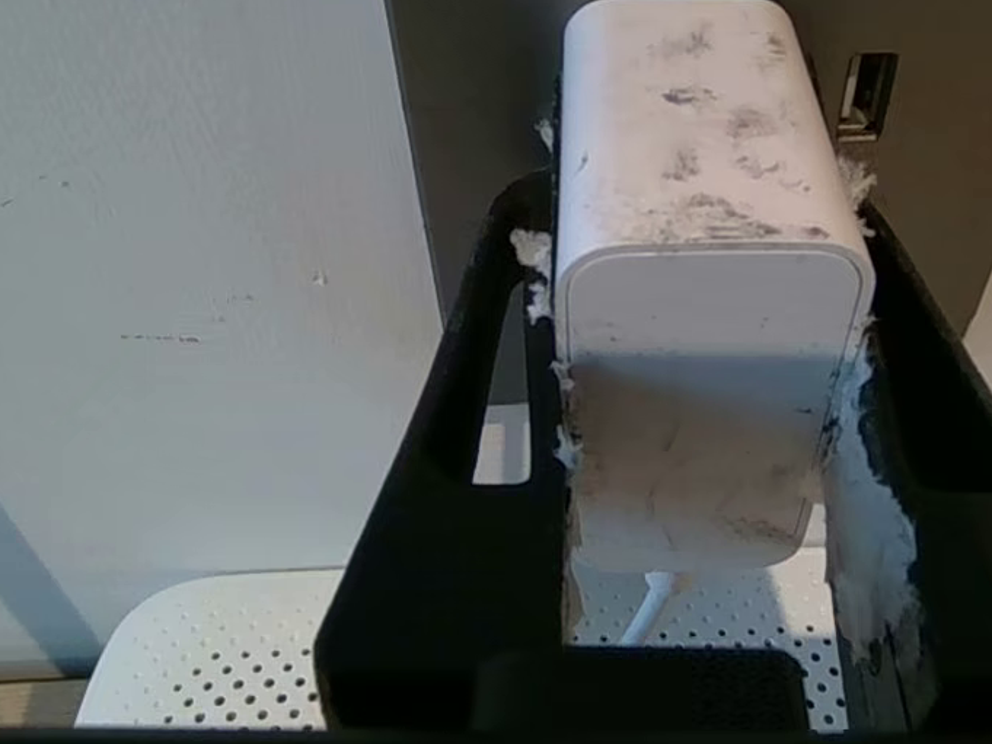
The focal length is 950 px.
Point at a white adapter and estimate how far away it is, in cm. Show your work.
Position in the image: (711, 262)
Endpoints: (555, 283), (873, 283)
Size in pixels = 873 - 555 = 318 px
Physical size ≈ 2.9 cm
Depth = focal length * physical size / size in pixels = 950 * 2.9 / 318 = 8.7 cm
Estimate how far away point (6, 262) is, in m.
0.143
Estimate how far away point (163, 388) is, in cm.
16.4
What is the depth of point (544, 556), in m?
0.075
